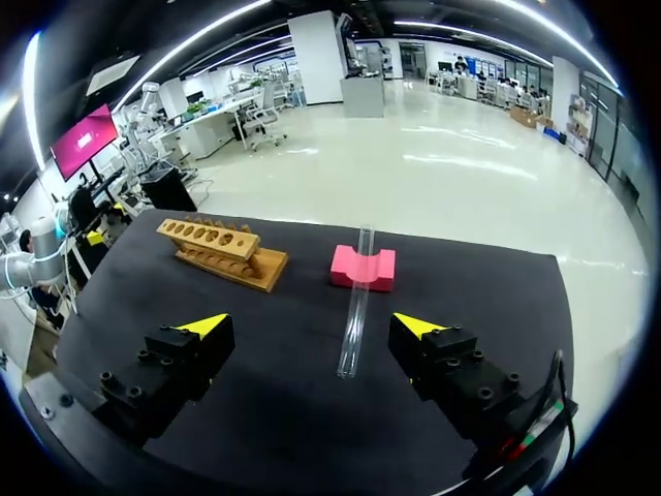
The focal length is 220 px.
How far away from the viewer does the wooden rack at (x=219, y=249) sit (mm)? approximately 260 millimeters
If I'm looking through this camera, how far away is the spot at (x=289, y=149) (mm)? approximately 2715 millimeters
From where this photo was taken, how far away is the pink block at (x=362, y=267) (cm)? approximately 28 centimeters
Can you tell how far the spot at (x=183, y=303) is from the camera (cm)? approximately 31 centimeters
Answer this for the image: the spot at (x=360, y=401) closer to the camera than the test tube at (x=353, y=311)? yes
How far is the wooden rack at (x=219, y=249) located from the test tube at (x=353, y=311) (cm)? approximately 19 centimeters
